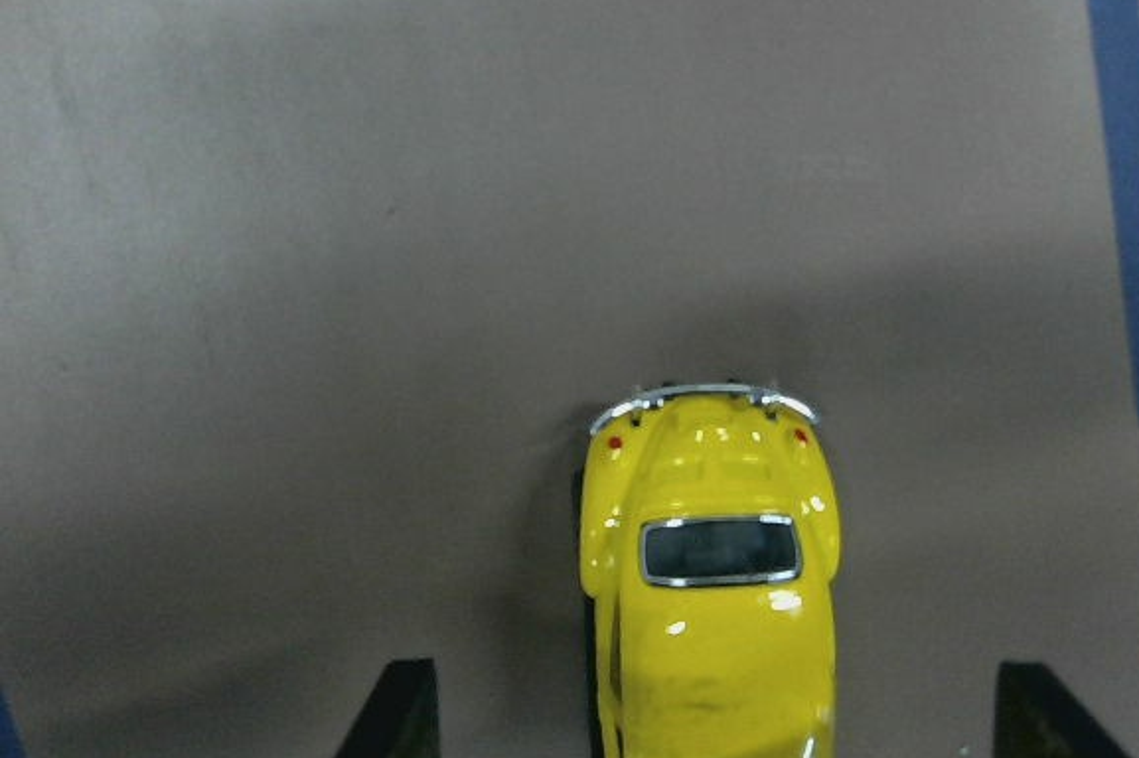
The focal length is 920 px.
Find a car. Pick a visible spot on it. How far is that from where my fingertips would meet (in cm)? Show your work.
Where the fingertips would meet: at (708, 685), depth ≈ 16.0 cm
Car: at (707, 502), depth ≈ 15.5 cm
Ahead = object depth − fingertip depth = 15.5 − 16.0 = -0.5 cm
Right of the fingertips ≈ 0.0 cm
Down from the fingertips ≈ -3.3 cm
Distance = √(ahead² + right² + down²) = √((-0.5)² + 0.0² + (-3.3)²) = 3.3 cm
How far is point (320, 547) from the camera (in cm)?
18.1
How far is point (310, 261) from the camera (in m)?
0.172
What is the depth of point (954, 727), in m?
0.194
